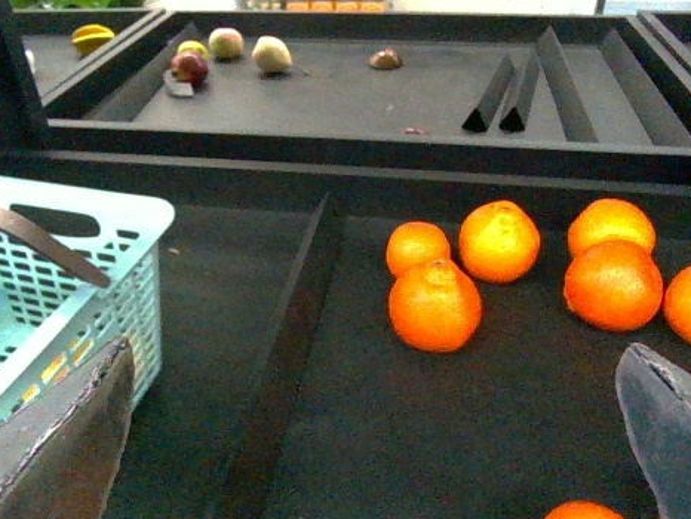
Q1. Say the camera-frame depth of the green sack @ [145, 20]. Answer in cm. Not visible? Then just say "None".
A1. None

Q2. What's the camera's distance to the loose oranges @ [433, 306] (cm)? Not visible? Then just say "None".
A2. About 60.9 centimetres

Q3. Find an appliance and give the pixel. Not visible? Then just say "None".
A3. None

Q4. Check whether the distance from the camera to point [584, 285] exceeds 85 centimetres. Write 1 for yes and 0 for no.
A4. 0

